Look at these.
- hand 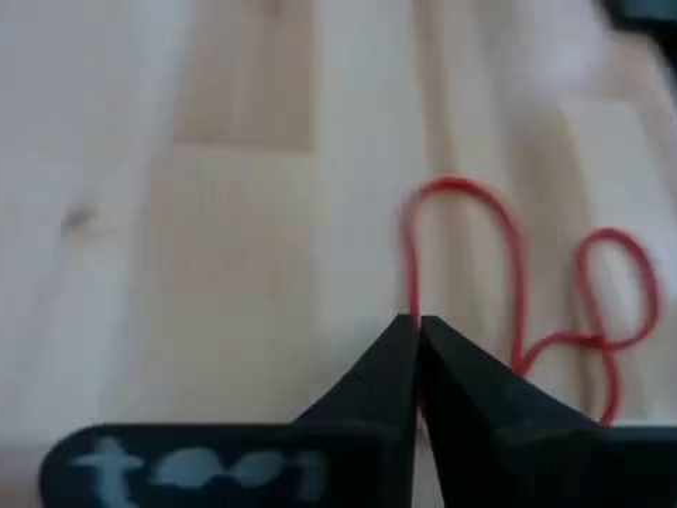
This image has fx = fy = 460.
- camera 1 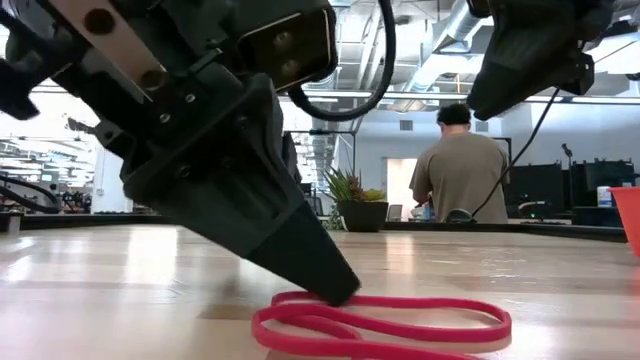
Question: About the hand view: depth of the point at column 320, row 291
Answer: 10.7 cm

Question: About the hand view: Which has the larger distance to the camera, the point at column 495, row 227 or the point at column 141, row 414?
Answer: the point at column 495, row 227

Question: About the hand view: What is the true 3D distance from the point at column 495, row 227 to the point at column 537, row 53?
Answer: 7.5 cm

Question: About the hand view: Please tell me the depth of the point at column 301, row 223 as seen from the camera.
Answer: 11.4 cm

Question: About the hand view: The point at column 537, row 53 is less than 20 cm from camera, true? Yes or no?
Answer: yes

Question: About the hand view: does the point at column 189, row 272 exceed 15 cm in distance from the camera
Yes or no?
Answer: no

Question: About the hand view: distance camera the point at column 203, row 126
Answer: 12.1 cm

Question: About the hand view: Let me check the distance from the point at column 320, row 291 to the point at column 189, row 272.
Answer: 2.9 cm

